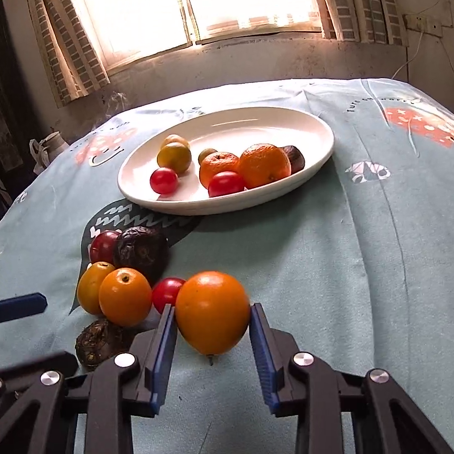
<question>In a depth image where larger numbers mean farther from the camera, which would have the smaller value, the orange at column 212, row 312 or the red tomato at column 224, row 183?</question>
<answer>The orange.</answer>
<question>If the two objects switched spots, which would shift left in the camera's view, the orange at column 212, row 312 or the dark wrinkled fruit at column 142, row 247?</question>
<answer>The orange.</answer>
<question>With view-space z negative in front of the camera, would the orange at column 212, row 312 or the dark wrinkled fruit at column 142, row 247 have a z of smaller magnitude? Answer the dark wrinkled fruit at column 142, row 247 or the orange at column 212, row 312.</question>
<answer>The orange.</answer>
<question>Looking at this photo, which side of the red tomato at column 224, row 183 holds the dark wrinkled fruit at column 142, row 247, right or left?</question>
<answer>Left.</answer>
